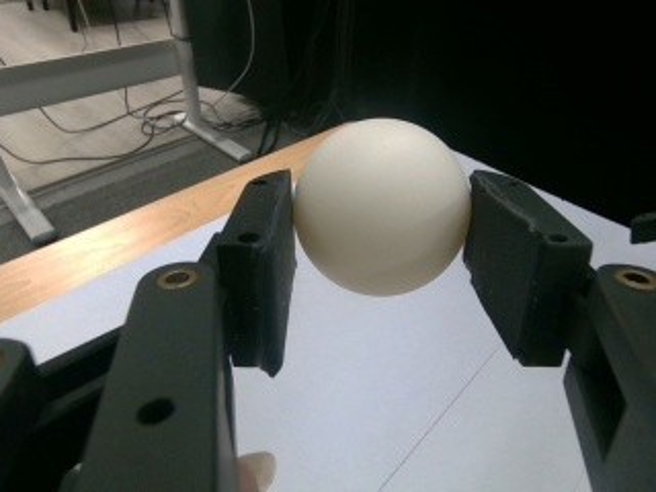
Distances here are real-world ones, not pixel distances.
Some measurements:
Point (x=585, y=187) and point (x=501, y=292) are 1213 mm apart.
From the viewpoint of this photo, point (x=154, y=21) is 3289 mm away.
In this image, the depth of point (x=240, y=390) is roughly 323 mm.
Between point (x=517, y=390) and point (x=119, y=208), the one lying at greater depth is point (x=119, y=208).
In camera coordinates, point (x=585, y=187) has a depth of 1114 mm.
